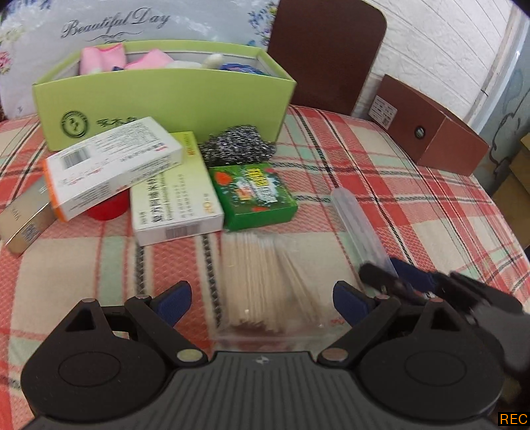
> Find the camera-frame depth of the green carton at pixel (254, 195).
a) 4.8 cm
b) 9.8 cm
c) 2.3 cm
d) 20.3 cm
d
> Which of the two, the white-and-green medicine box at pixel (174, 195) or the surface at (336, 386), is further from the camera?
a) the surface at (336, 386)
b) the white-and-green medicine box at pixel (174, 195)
b
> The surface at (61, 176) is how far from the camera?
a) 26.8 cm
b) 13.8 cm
b
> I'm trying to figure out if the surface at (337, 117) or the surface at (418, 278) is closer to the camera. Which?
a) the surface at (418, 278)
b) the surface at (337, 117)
a
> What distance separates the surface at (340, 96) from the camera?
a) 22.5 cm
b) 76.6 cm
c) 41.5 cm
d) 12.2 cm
c
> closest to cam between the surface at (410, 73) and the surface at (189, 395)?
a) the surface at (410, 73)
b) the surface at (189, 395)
b
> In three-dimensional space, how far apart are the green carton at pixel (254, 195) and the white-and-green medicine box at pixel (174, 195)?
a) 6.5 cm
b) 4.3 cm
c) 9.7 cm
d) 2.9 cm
a
